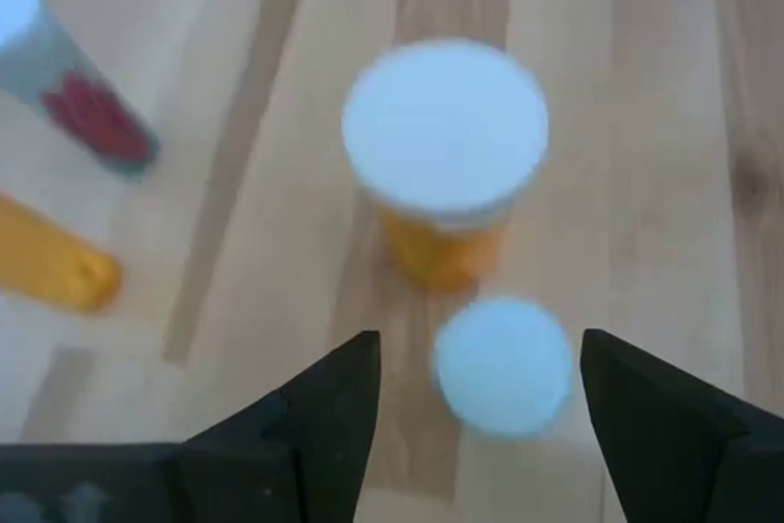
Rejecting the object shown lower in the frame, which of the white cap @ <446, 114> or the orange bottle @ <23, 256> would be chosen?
The white cap
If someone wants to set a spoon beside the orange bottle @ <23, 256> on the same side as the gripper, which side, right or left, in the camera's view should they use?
Right
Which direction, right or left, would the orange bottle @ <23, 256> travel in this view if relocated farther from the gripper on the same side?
Left
